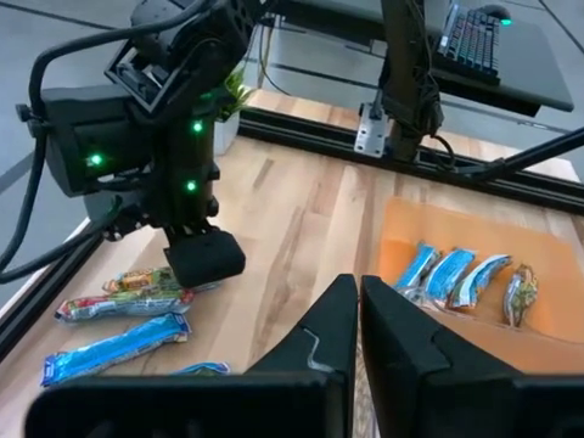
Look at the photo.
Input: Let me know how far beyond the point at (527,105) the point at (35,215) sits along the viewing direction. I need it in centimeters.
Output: 79.0
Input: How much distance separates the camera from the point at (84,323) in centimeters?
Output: 43.0
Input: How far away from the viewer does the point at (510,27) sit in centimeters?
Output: 110.2
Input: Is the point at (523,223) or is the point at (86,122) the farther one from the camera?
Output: point at (523,223)
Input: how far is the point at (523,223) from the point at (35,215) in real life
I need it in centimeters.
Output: 171.8
